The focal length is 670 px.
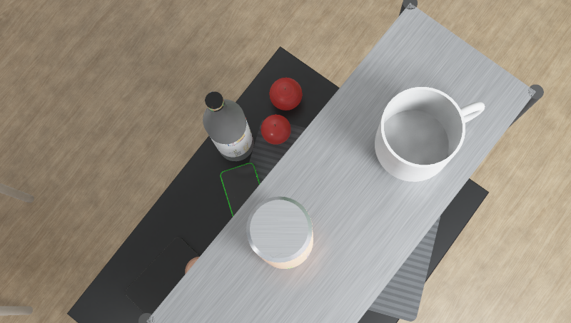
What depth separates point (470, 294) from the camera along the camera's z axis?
7.191 ft

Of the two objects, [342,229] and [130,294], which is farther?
[130,294]

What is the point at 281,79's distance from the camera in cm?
135.9

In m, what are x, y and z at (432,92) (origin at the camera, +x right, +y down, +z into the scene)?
(0.161, -0.076, 0.728)

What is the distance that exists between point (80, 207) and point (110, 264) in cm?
103.2

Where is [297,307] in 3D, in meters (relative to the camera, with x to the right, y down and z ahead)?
(0.013, 0.167, 0.762)

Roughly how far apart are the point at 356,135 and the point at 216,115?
38.8 centimetres

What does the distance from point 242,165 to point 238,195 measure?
0.211 feet

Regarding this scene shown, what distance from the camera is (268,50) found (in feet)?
7.888

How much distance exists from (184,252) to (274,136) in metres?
0.294

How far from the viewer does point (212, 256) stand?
0.779 m

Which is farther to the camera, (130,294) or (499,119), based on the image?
(130,294)

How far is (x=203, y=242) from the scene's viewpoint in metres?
1.349

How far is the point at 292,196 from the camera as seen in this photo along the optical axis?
2.589 ft

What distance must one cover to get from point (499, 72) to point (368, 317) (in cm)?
65.1

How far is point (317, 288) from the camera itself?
765mm

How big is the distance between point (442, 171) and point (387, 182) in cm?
6.5

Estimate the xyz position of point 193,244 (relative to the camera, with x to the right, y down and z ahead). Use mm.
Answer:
(-185, 169, 1349)

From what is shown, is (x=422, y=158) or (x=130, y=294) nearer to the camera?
(x=422, y=158)

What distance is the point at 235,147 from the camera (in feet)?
4.182

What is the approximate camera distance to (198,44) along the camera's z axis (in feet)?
7.945
